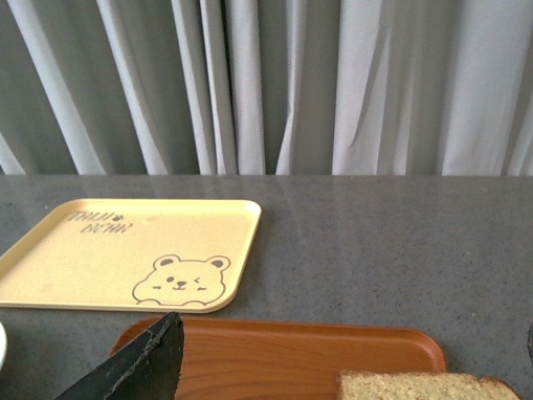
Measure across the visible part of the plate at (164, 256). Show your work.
True span ≈ 30.6 cm
Edge pixels: (4, 254), (246, 256)
Span in pixels = √((246 - 4)² + (256 - 254)²) = 242 px
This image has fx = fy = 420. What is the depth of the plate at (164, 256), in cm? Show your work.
Distance from the camera = focal length · true span / span in pixels = 420 · 30.6 / 242 = 53.1 cm
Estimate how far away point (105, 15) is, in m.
0.580
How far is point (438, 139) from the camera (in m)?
0.685
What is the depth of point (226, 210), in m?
0.616
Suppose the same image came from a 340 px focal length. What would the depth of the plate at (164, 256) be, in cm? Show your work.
Distance from the camera = focal length · true span / span in pixels = 340 · 30.6 / 242 = 43.0 cm
